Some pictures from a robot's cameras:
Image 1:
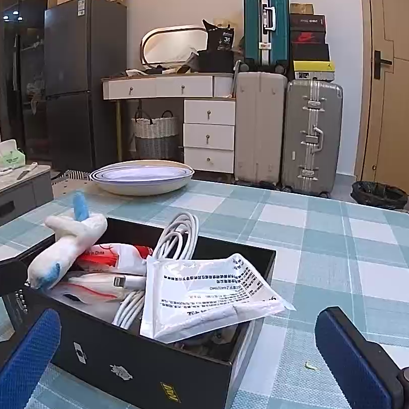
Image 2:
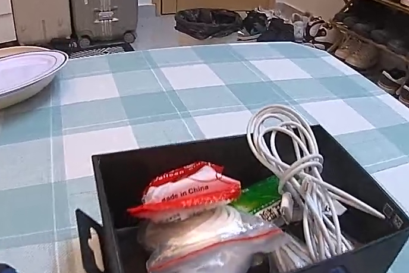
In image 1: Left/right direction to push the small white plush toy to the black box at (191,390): right.
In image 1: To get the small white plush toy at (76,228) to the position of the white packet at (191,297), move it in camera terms 0.087m to the right, 0.038m down and 0.052m back.
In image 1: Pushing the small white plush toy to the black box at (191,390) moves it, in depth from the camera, closer
